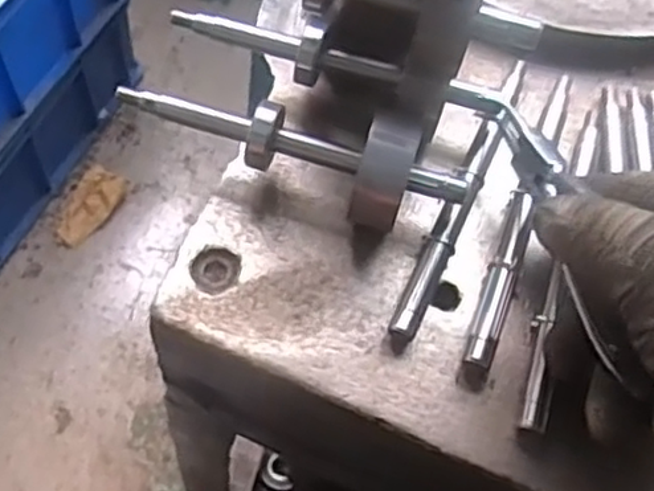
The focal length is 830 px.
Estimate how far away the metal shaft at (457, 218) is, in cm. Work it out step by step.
Endpoints: (520, 61), (393, 351)
True span: about 14.8 cm
Span in pixels = sqrt((520 - 393)^2 + (351 - 61)^2) = 317 px
Distance from the camera = focal length * true span / span in pixels = 830 * 14.8 / 317 = 38.8 cm
